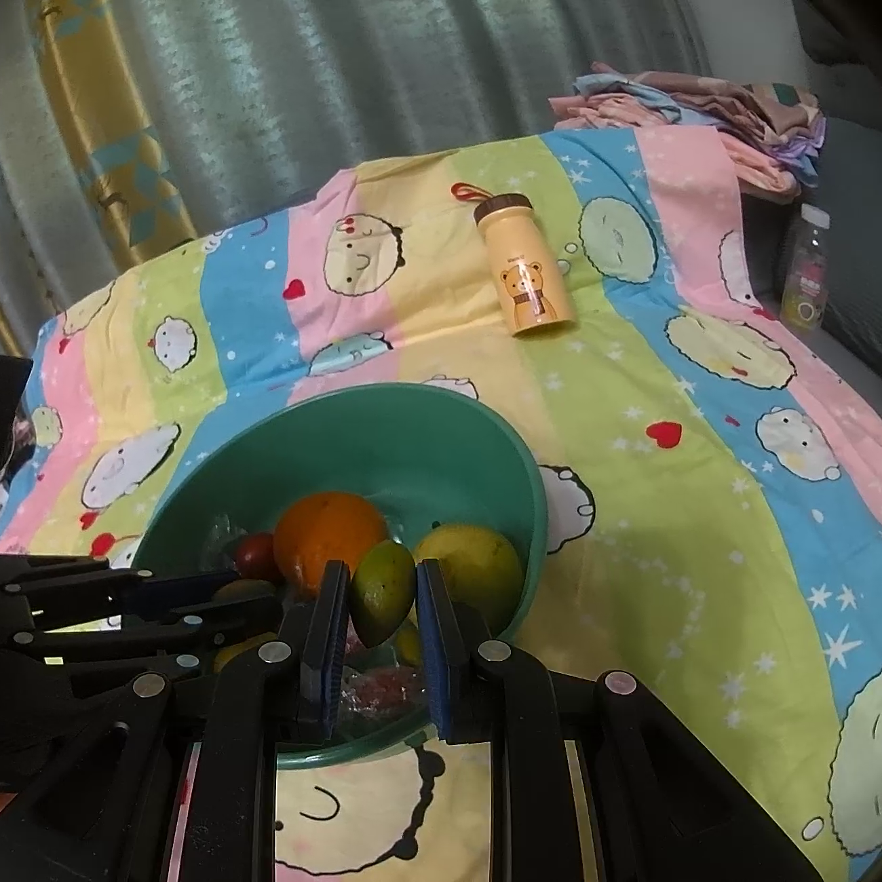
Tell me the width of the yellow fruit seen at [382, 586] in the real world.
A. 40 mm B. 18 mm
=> B.
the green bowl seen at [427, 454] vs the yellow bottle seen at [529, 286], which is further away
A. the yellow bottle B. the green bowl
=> A.
